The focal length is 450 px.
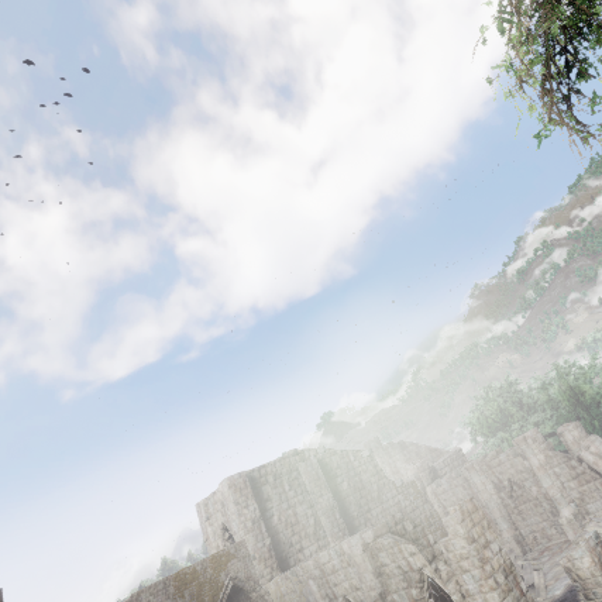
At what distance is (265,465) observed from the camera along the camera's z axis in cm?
2951

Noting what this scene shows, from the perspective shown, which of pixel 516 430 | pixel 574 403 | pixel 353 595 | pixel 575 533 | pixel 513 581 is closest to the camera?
pixel 513 581

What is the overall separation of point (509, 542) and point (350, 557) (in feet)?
49.7

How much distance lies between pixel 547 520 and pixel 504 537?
3.10 meters

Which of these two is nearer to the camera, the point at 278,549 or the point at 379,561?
the point at 379,561

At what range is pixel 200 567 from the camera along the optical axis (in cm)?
2427

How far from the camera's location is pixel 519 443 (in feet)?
88.1

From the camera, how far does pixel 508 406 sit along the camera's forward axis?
144 ft

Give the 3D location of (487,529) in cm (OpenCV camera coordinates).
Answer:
(626, 761, 1461)

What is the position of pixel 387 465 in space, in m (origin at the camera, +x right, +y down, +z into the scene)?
(8.73, 16.25, 44.01)

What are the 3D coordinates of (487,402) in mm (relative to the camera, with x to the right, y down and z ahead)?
(19290, 10484, 44685)

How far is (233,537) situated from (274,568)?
4.73 m

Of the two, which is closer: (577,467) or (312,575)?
(312,575)

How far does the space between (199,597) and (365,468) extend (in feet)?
44.7

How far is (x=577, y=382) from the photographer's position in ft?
109

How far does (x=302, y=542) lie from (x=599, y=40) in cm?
2959

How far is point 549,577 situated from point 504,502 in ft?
23.6

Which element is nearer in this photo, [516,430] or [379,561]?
[379,561]

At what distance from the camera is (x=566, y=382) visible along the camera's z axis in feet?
110

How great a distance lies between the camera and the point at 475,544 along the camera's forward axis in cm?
1407

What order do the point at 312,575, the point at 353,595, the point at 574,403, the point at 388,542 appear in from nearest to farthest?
the point at 388,542 → the point at 353,595 → the point at 312,575 → the point at 574,403

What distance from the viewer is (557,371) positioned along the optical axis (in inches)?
1333

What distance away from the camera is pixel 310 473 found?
3009 cm
